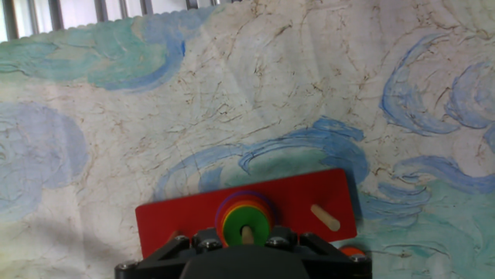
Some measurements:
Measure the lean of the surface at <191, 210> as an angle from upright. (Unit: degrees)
88
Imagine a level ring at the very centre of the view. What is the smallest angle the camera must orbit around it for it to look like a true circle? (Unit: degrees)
2
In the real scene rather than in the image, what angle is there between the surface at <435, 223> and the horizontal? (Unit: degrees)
0
